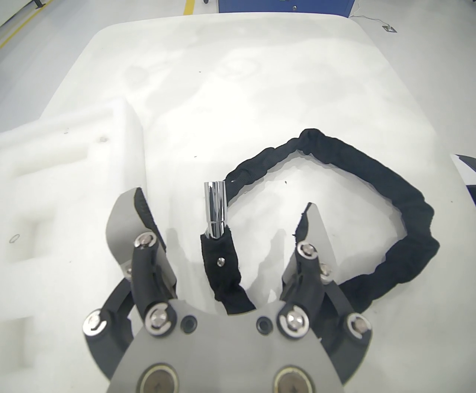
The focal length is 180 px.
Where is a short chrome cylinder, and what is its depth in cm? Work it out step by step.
Position in the image: (215, 201)
Endpoints: (215, 181), (216, 238)
Span in pixels = sqrt((216 - 215)**2 + (238 - 181)**2) = 57 px
True span ~ 4.1 cm
Distance from the camera = focal length * true span / span in pixels = 180 * 4.1 / 57 = 12.9 cm
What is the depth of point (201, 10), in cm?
167.4
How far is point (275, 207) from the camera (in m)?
0.190
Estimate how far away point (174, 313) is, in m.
0.060
